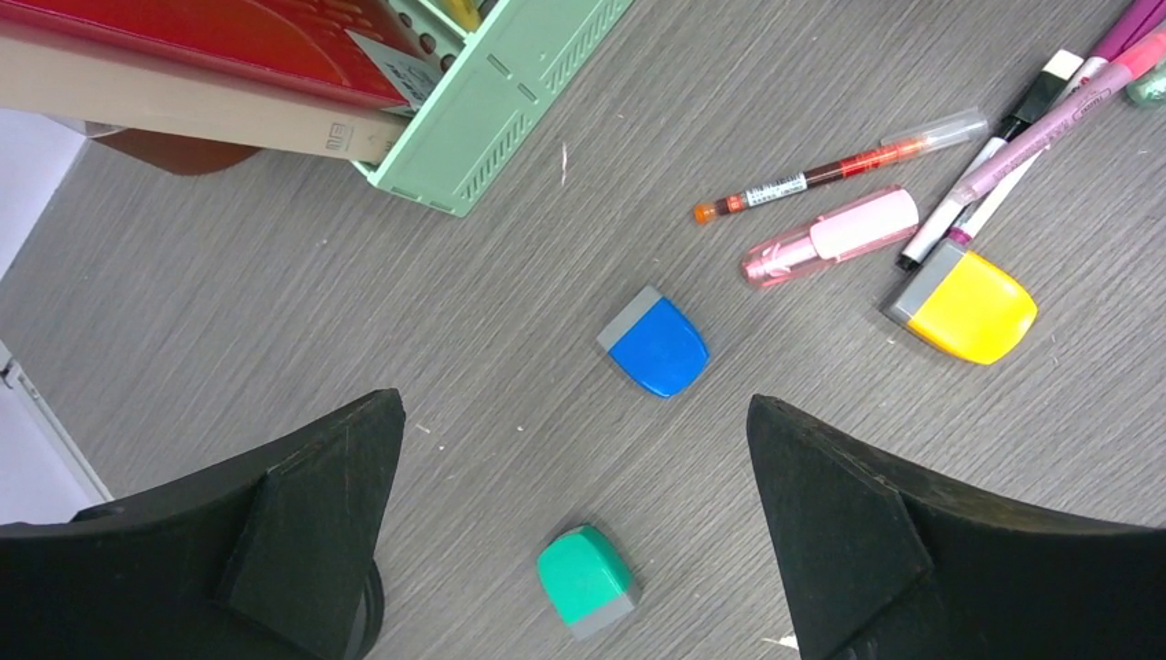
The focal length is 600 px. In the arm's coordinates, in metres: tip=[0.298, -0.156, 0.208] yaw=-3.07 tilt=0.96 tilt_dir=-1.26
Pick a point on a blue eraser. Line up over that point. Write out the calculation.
Blue eraser: at (649, 337)
Where the gripper would land: (679, 381)
Gap right in the picture ≈ -0.015 m
Gap up in the picture ≈ 0.023 m
Picture right, in the arm's axes = (cos(yaw), sin(yaw)) = (cos(-3.07), sin(-3.07)) = (-0.997, -0.072)
Picture up, in the arm's axes = (-sin(yaw), cos(yaw)) = (0.072, -0.997)
Move = gap right * picture right + gap up * picture up = -0.015 * (-0.997, -0.072) + 0.023 * (0.072, -0.997) = (0.017, -0.022) m
Target = tip + move = (0.298, -0.156) + (0.017, -0.022) = (0.315, -0.178) m
Distance to move = sqrt(0.017^2 + (-0.022)^2) = 0.028 m
Lined up already (within 0.02 m)? 0.028 >= 0.02, so no
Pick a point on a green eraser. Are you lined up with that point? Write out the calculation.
Green eraser: at (585, 574)
Where the gripper would land: (679, 381)
Gap right in the picture ≈ -0.053 m
Gap up in the picture ≈ -0.106 m
Picture right, in the arm's axes = (cos(yaw), sin(yaw)) = (cos(-3.07), sin(-3.07)) = (-0.997, -0.072)
Picture up, in the arm's axes = (-sin(yaw), cos(yaw)) = (0.072, -0.997)
Move = gap right * picture right + gap up * picture up = -0.053 * (-0.997, -0.072) + (-0.106) * (0.072, -0.997) = (0.045, 0.109) m
Target = tip + move = (0.298, -0.156) + (0.045, 0.109) = (0.343, -0.047) m
Distance to move = sqrt(0.045^2 + 0.109^2) = 0.118 m
Lined up (within 0.02 m)? 0.118 >= 0.02, so no
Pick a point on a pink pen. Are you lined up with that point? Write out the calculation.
Pink pen: at (860, 227)
Where the gripper would land: (679, 381)
Gap right in the picture ≈ 0.089 m
Gap up in the picture ≈ 0.077 m
Picture right, in the arm's axes = (cos(yaw), sin(yaw)) = (cos(-3.07), sin(-3.07)) = (-0.997, -0.072)
Picture up, in the arm's axes = (-sin(yaw), cos(yaw)) = (0.072, -0.997)
Move = gap right * picture right + gap up * picture up = 0.089 * (-0.997, -0.072) + 0.077 * (0.072, -0.997) = (-0.083, -0.083) m
Target = tip + move = (0.298, -0.156) + (-0.083, -0.083) = (0.215, -0.239) m
Distance to move = sqrt((-0.083)^2 + (-0.083)^2) = 0.117 m
Lined up (within 0.02 m)? 0.117 >= 0.02, so no
